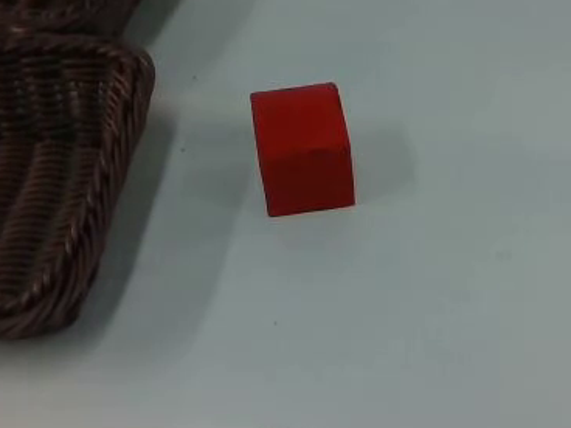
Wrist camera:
(1) Tell me the distance from the viewpoint to the spot at (548,372).
(a) 25.2 cm
(b) 43.3 cm
Solution: (b)
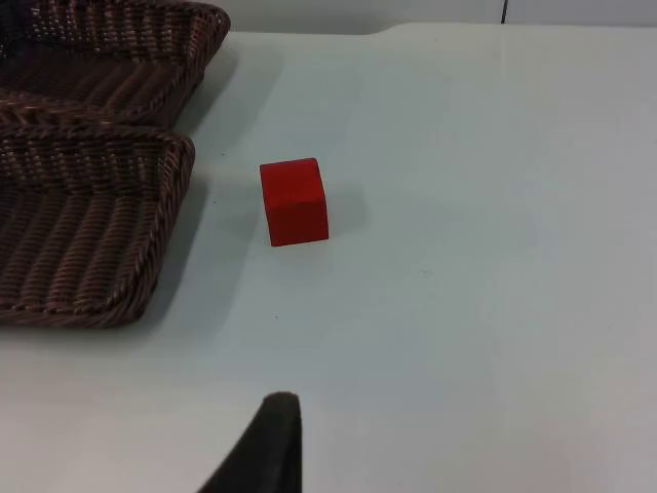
(2) Tell me the distance from the viewpoint to the spot at (101,66).
(a) 31.4 cm
(b) 320.2 cm
(c) 68.0 cm
(d) 147.6 cm
Solution: (c)
